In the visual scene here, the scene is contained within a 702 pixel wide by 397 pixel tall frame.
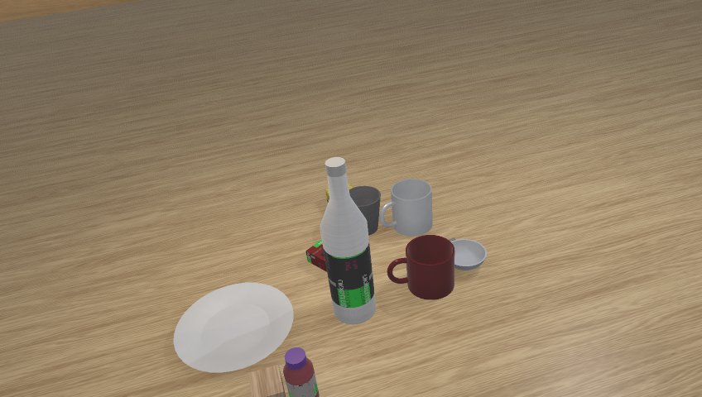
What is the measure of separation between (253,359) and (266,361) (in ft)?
0.08

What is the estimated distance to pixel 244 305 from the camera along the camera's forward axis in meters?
0.98

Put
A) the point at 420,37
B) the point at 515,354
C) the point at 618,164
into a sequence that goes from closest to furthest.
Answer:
the point at 515,354
the point at 618,164
the point at 420,37

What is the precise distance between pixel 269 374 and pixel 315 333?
0.412 ft

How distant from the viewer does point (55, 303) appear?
1.04 meters

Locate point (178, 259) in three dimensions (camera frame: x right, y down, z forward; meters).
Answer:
(-0.365, 0.129, 1.120)

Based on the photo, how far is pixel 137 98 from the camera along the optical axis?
1.97m

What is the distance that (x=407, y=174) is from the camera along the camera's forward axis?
1.31m

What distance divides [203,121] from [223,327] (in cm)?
95.7

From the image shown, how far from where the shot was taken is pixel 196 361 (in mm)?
865

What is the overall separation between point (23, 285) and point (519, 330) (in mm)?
983

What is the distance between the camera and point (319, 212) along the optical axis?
1212 mm

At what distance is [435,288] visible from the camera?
0.93 metres

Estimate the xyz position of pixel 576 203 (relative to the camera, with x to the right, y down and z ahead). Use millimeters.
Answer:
(486, 12, 1141)

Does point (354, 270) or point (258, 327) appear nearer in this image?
point (354, 270)

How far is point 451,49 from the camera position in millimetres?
2069

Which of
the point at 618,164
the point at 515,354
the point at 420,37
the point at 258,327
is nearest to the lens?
the point at 515,354

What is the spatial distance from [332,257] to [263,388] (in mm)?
220

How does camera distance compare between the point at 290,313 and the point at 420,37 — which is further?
the point at 420,37

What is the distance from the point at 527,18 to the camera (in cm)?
230.4

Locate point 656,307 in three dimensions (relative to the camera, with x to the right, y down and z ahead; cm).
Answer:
(50.6, 18.1, 87.9)

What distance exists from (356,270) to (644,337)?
0.46 meters

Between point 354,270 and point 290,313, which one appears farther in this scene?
point 290,313
